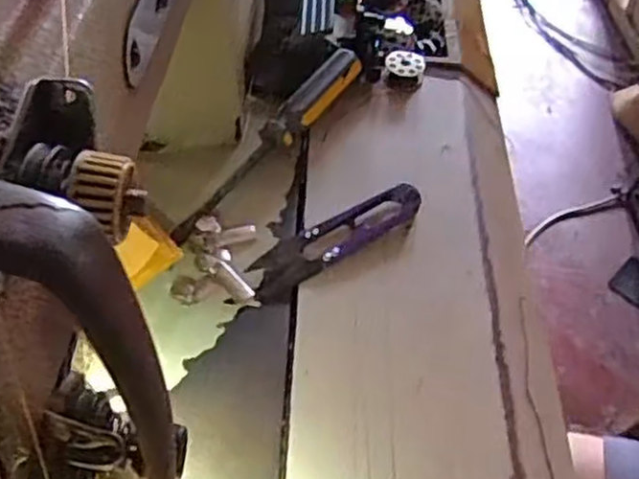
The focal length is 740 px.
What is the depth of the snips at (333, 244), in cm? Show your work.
Edges: (254, 289), (418, 190)
Physical size parallel to the image plane ≈ 9.8 cm
Size in the image = √((418 - 254)² + (289 - 190)²) = 192 px
Distance = focal length · physical size / size in the image = 740 · 9.8 / 192 = 37.8 cm
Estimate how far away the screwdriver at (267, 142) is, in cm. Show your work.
Edges: (172, 232), (357, 56)
Physical size parallel to the image plane ≈ 14.3 cm
Size in the image = √((357 - 172)² + (232 - 56)²) = 255 px
Distance = focal length · physical size / size in the image = 740 · 14.3 / 255 = 41.5 cm
